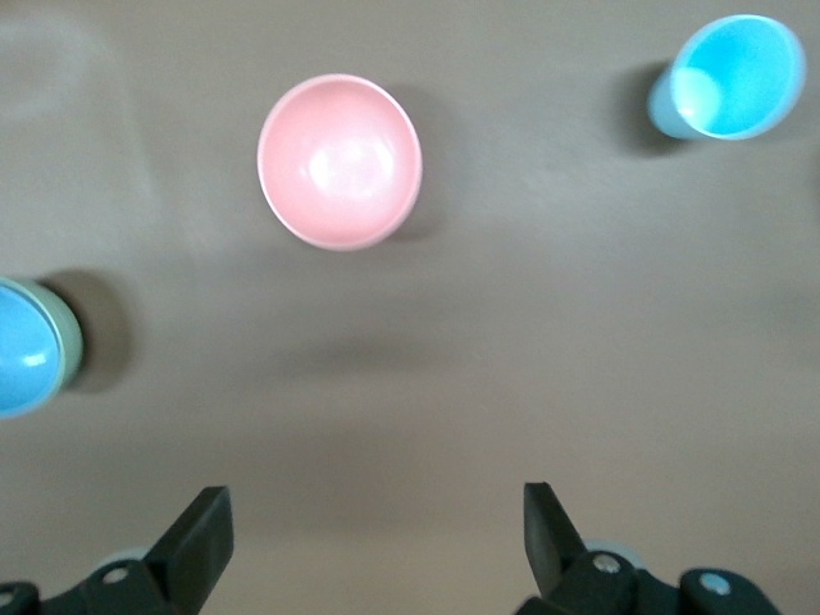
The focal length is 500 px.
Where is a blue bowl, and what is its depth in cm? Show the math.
Pixel: (23, 350)
Endpoints: (41, 286), (41, 405)
Apparent size = 405 − 286 = 119 px
Physical size ≈ 11.6 cm
Distance from the camera = focal length × physical size ÷ apparent size = 500 × 11.6 ÷ 119 = 48.7 cm
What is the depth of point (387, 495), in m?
0.513
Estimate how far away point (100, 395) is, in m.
0.534
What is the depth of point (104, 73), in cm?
45.7
